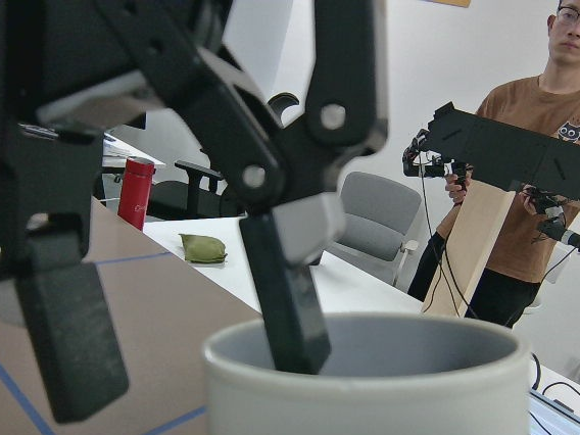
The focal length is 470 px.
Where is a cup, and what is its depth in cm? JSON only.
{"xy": [415, 403], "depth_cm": 9.0}
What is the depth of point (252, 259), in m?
0.138
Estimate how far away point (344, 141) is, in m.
0.123
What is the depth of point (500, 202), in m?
1.175
